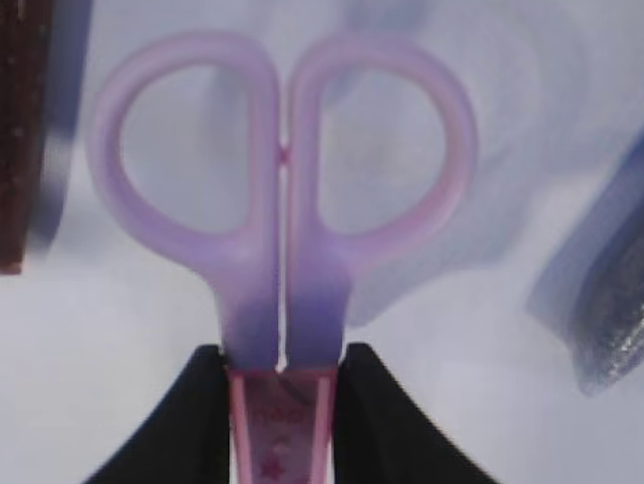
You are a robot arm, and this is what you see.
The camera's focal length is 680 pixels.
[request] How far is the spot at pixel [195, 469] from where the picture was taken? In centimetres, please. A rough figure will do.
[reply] About 8 cm.
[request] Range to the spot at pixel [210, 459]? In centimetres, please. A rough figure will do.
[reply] About 9 cm.
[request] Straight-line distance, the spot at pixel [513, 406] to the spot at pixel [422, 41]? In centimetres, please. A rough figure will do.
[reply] About 8 cm.
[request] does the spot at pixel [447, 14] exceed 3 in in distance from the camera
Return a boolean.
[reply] True
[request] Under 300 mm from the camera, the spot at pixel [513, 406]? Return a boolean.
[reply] True
